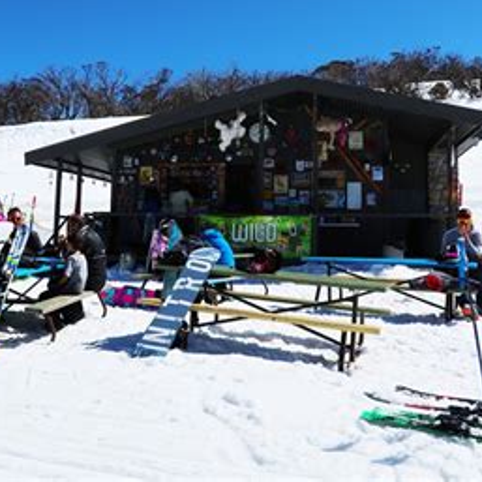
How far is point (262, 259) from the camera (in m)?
6.977
